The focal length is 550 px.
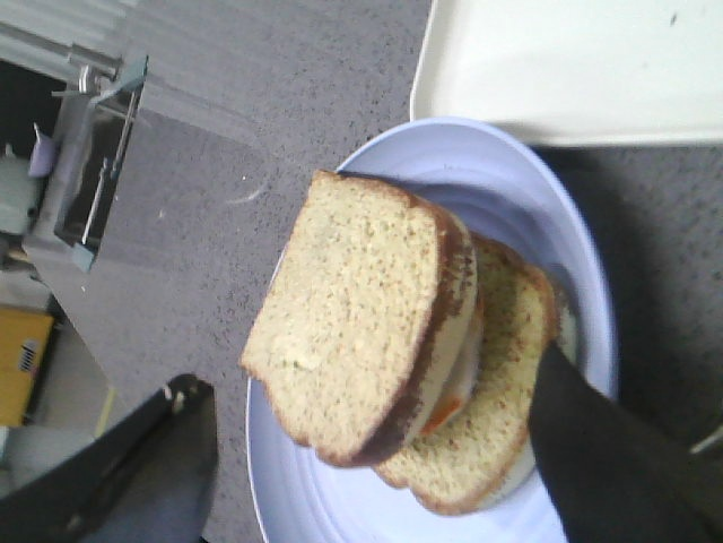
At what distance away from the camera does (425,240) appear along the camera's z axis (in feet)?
0.622

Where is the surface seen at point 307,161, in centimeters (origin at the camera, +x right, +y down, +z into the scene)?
(-3.6, -7.0, 39.9)

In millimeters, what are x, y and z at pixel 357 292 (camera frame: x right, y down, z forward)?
(0, 13, 215)

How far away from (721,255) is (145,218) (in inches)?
26.26

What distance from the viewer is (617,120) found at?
200 millimetres

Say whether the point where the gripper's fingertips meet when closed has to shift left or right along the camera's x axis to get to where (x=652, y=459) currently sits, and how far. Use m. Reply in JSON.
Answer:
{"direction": "right", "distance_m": 0.037}

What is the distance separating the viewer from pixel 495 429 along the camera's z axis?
193 mm

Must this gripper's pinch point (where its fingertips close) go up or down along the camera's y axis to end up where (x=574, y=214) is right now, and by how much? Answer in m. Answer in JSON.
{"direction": "up", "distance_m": 0.046}

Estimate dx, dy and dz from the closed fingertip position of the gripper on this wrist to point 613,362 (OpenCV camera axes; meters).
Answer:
(0.069, -0.003, 0.042)

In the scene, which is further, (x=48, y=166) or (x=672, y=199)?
(x=48, y=166)

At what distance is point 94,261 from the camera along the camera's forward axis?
890 millimetres

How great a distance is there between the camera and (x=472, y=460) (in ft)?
0.649

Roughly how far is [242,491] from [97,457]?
312mm

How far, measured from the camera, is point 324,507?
0.282m

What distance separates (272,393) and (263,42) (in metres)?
0.383

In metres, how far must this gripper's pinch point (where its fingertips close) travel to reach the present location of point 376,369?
0.077

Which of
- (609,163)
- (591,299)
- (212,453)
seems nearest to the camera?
(212,453)

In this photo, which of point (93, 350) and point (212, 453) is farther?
point (93, 350)

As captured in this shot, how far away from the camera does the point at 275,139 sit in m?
0.453

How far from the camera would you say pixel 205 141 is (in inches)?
23.43

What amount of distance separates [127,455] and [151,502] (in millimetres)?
11

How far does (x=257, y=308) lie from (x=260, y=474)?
0.452 ft

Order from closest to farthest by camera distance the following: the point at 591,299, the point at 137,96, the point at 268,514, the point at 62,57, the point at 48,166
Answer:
the point at 591,299, the point at 268,514, the point at 137,96, the point at 62,57, the point at 48,166

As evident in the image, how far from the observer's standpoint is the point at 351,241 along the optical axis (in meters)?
0.228

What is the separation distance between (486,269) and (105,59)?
3.666 ft

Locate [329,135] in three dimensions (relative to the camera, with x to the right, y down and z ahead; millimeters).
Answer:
(-20, -85, 384)

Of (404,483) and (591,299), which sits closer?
(591,299)
